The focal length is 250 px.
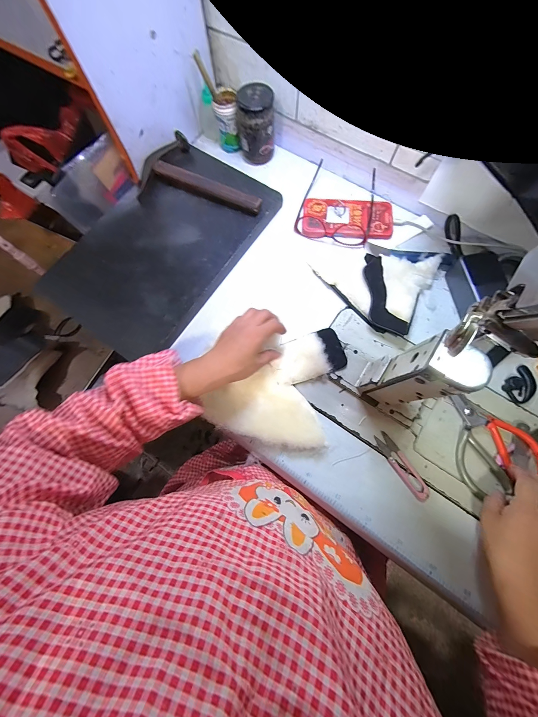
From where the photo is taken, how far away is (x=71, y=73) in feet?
1.13

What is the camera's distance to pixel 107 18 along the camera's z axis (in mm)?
323

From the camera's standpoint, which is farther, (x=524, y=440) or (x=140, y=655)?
(x=524, y=440)

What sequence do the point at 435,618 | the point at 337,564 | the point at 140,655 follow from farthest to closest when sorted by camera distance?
the point at 435,618 → the point at 337,564 → the point at 140,655

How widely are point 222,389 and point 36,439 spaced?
214 mm

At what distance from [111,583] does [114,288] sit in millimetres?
421

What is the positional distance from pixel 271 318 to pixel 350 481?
0.26 m

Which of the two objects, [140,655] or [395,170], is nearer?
[140,655]

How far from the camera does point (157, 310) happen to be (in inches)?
16.24

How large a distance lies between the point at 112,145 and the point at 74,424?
48.7 centimetres

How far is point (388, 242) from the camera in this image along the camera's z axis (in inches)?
18.06

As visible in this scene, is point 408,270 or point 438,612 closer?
point 408,270

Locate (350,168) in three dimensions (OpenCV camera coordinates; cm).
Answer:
(15.7, -36.5, 48.6)

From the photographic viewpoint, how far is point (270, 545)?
0.608 ft

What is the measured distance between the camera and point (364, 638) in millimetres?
166

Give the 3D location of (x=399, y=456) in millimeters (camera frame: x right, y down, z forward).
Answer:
(191, 143, 369)

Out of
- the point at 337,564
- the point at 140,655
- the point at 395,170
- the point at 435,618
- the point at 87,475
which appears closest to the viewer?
the point at 140,655

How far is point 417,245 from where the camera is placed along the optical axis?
455 mm

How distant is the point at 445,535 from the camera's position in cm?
35.0

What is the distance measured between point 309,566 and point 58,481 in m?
0.23

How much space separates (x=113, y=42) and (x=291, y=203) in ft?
1.04

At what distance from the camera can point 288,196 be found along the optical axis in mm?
485

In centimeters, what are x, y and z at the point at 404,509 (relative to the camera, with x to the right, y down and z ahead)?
(19.1, 21.4, 35.8)
